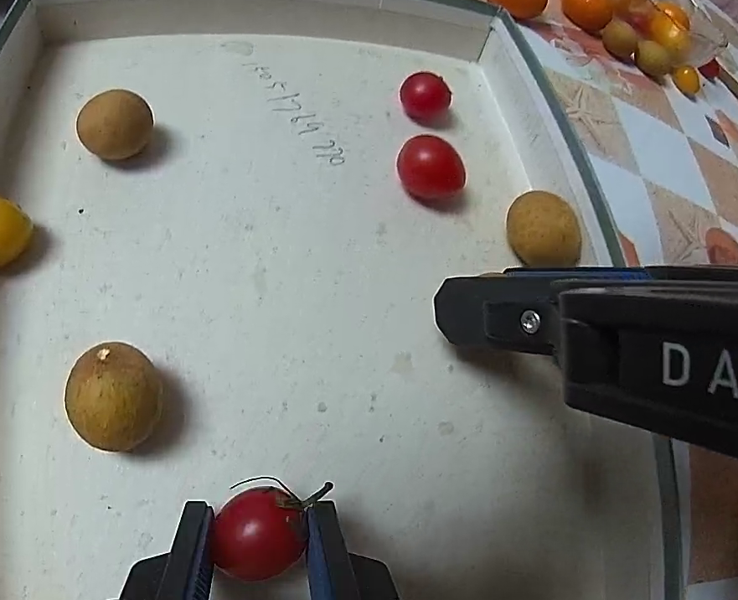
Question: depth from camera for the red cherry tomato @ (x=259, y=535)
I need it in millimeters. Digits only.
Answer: 100

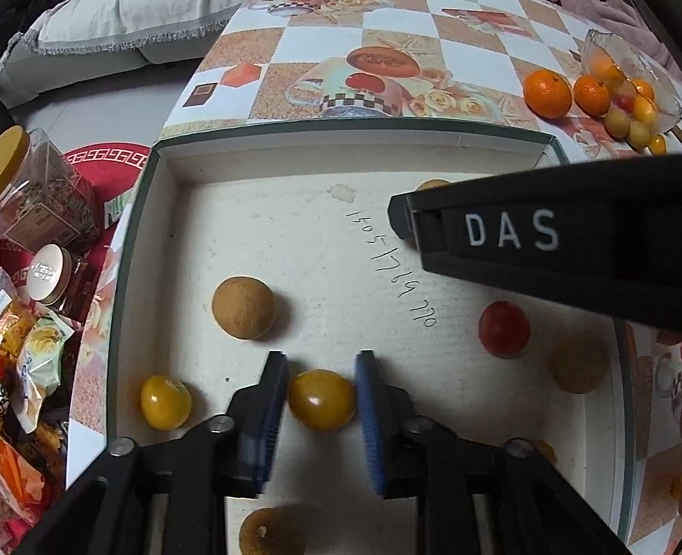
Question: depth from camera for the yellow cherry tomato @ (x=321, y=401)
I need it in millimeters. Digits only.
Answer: 106

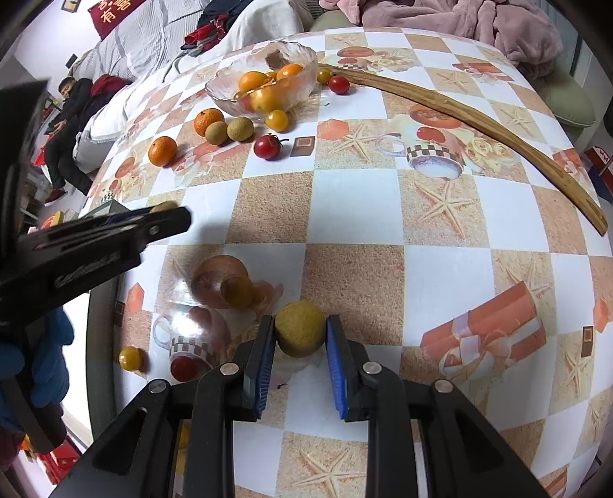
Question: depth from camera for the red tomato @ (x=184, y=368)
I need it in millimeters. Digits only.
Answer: 137

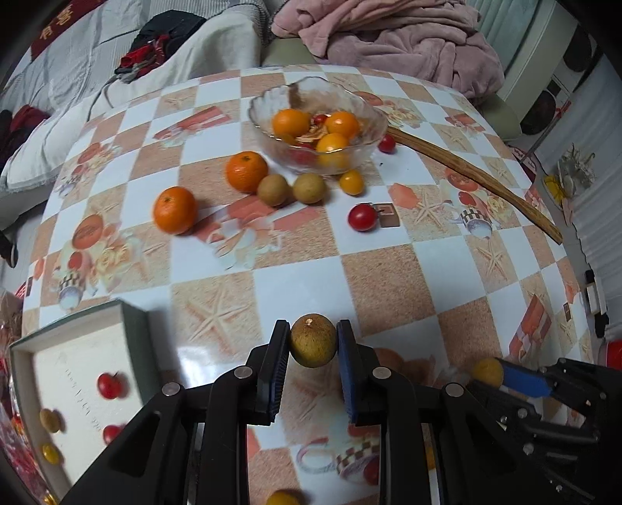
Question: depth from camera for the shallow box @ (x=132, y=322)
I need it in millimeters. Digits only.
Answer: 122

